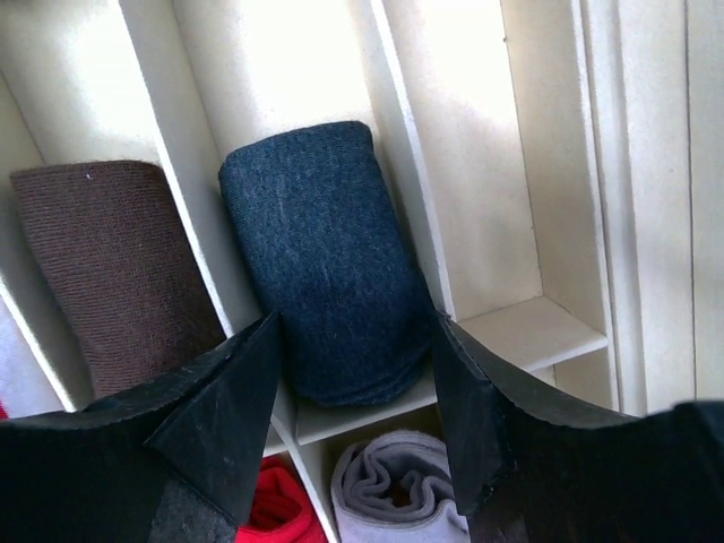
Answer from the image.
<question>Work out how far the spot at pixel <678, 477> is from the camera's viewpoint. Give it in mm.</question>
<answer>approx. 35 millimetres</answer>
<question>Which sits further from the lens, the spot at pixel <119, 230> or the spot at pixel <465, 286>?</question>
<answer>the spot at pixel <465, 286></answer>
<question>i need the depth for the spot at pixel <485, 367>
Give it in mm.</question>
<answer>approx. 96 millimetres</answer>
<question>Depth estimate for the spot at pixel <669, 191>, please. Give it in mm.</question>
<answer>approx. 138 millimetres</answer>
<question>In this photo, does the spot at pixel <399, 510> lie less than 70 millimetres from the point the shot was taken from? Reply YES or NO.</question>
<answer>NO</answer>
